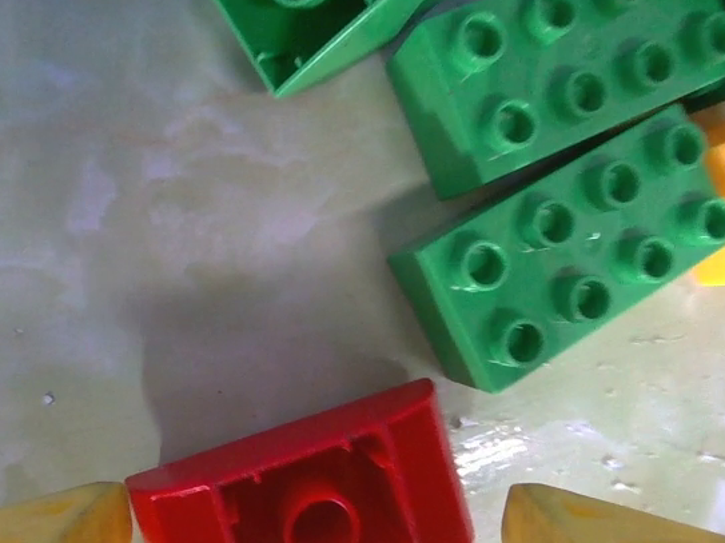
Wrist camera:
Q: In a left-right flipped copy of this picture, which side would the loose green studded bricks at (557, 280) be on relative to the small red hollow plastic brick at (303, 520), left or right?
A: left
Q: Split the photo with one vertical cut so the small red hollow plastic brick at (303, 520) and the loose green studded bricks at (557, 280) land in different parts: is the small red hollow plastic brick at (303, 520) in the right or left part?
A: left
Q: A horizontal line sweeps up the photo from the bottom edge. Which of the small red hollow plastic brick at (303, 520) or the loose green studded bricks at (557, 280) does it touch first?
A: the small red hollow plastic brick
